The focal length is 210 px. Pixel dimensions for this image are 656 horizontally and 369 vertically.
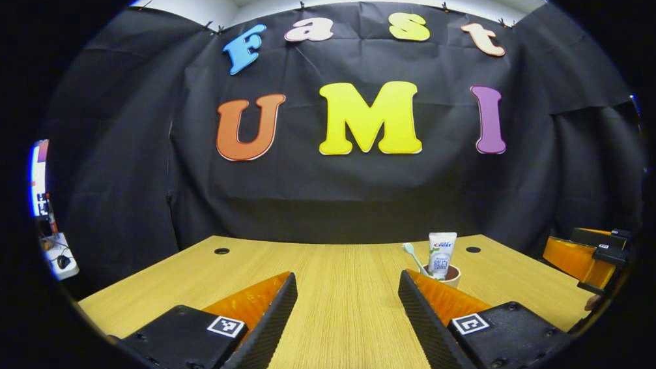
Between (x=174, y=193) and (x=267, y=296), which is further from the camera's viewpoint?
(x=174, y=193)

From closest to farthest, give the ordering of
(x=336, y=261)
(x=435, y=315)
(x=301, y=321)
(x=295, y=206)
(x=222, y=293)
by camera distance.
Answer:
(x=435, y=315) < (x=301, y=321) < (x=222, y=293) < (x=336, y=261) < (x=295, y=206)

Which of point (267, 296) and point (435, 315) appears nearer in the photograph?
point (435, 315)

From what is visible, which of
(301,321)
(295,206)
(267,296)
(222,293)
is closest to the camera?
(267,296)

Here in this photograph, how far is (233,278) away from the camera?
432mm

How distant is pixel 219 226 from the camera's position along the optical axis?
758 millimetres

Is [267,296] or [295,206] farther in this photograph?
[295,206]

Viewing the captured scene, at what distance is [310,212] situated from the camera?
2.314ft

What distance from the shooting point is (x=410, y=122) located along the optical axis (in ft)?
2.180

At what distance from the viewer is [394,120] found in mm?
671

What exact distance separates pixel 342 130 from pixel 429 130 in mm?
312

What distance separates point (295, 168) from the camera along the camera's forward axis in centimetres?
71.7

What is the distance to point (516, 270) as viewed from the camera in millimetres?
313

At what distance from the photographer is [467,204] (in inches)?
24.95

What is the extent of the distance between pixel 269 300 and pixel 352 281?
15.39 inches

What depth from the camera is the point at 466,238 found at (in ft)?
2.021

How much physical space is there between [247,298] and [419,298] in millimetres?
97

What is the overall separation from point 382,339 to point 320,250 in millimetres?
439

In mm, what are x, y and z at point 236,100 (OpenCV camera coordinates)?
(-397, -401, 759)

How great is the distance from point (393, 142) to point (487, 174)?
40.3cm

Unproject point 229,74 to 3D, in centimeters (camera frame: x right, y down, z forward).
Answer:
(-47.7, -58.3, 77.3)

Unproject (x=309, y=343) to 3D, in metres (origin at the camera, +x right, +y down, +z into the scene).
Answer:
(-0.037, 0.268, 0.223)

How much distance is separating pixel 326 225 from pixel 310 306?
382 millimetres
